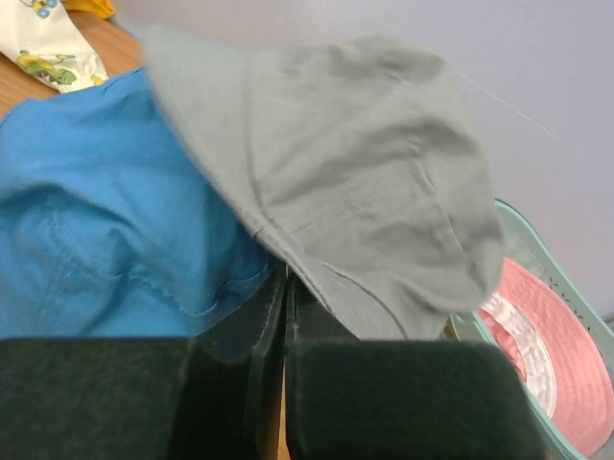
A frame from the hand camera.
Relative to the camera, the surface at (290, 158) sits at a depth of 15.9 cm.
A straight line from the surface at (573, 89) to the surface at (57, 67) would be 70.3 cm long.
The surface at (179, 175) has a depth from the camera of 16.8 cm.
